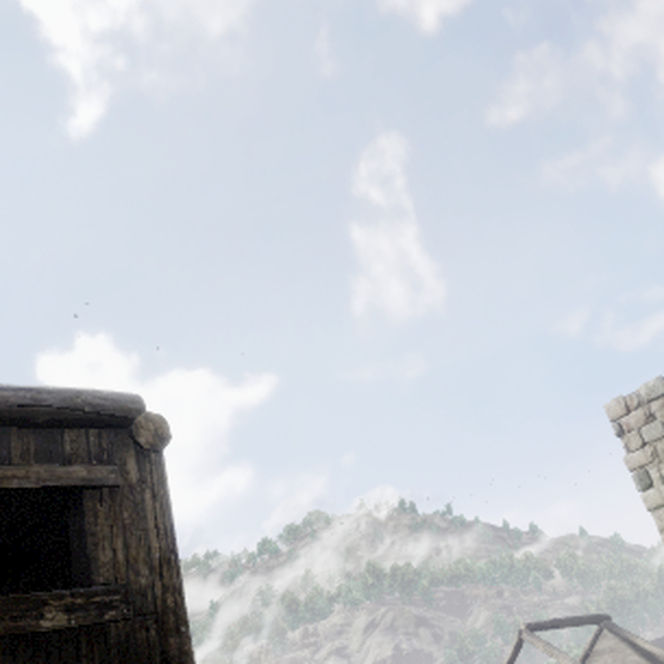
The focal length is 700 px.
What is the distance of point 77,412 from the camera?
7.58m

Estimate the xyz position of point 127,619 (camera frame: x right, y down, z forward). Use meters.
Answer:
(-1.74, 2.56, 6.84)

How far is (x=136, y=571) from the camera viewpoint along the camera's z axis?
7127mm

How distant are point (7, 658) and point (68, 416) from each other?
2.17 metres

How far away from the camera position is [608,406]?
14.9 metres

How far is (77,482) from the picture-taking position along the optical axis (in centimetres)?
717

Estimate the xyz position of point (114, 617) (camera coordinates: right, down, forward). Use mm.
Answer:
(-1827, 2497, 6749)

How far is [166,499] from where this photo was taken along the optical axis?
7.64 meters

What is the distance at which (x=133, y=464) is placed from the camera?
302 inches

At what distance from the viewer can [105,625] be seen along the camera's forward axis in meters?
6.78

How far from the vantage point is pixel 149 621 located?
6.98 meters

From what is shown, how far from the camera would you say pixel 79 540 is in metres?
7.15

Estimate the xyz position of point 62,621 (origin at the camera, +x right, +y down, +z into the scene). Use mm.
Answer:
(-2186, 2424, 6536)
